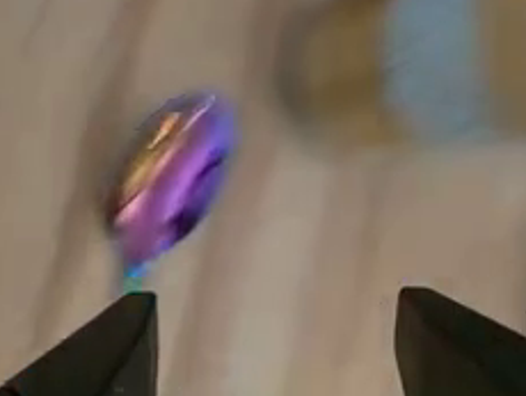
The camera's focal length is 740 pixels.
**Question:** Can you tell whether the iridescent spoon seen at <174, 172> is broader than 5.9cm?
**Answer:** No.

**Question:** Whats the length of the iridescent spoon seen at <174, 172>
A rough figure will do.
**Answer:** Approximately 6cm.

